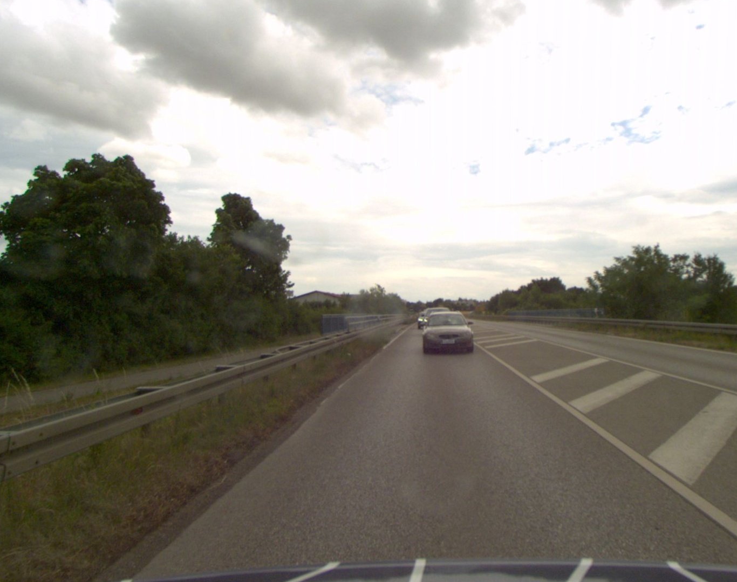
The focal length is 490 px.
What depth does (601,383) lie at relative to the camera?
960 centimetres

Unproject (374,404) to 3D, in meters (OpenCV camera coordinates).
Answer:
(0.17, 2.00, 8.59)

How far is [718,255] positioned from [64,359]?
3205cm

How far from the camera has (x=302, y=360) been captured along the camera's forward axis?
1097 centimetres

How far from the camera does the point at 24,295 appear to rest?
1569 cm

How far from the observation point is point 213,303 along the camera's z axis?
837 inches

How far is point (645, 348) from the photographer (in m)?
16.1

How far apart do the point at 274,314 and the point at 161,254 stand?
6.68 m

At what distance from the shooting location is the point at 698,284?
28137 mm

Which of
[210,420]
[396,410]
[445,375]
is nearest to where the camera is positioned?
[210,420]

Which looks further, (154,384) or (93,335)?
(93,335)

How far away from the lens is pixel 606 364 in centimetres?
1237

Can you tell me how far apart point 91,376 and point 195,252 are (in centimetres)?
599

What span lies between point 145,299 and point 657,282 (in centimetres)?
2563

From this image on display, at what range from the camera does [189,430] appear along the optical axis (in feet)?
20.0

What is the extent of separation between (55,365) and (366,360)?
9013 millimetres

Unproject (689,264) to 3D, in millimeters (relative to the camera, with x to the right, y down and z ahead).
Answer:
(20528, -1707, 29171)

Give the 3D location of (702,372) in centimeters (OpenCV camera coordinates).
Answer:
(766, 185, 1033)

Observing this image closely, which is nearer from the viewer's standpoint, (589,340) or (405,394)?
(405,394)

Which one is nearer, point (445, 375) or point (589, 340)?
point (445, 375)

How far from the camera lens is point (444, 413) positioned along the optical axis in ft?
24.8

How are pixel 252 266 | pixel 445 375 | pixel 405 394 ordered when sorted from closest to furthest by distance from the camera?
pixel 405 394 → pixel 445 375 → pixel 252 266

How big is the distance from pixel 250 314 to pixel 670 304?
21016 millimetres
